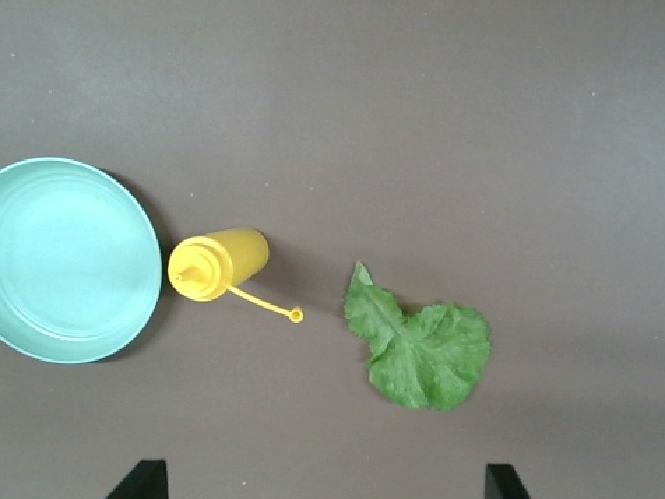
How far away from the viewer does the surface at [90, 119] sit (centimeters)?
Estimated at 53.8 cm.

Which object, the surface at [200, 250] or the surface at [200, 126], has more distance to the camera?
The surface at [200, 126] is further away.

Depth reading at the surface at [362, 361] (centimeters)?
Somewhere near 54.0 cm.

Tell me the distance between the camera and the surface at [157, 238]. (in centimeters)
The camera is 52.1 cm from the surface at [157, 238].

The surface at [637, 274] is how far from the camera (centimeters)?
I'd say 50.7 cm.

